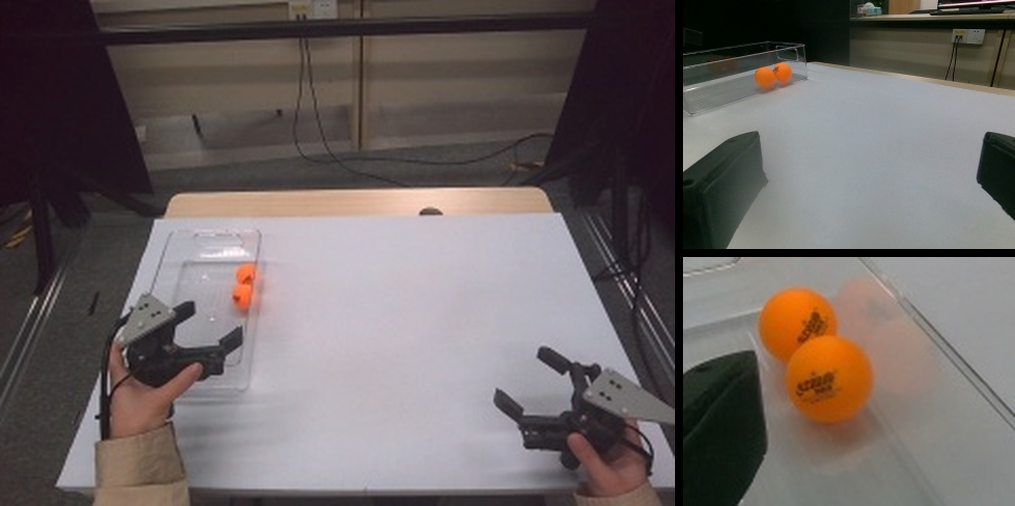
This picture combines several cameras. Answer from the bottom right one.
Seen from the camera, the balls at x=824, y=364 lies at a depth of 8.2 inches.
Seen from the camera, the spot at pixel x=862, y=466 lies at a depth of 8.7 inches.
Seen from the camera, the spot at pixel x=688, y=496 lies at a depth of 2.9 inches.
Seen from the camera, the spot at pixel x=926, y=390 lies at a depth of 10.0 inches.
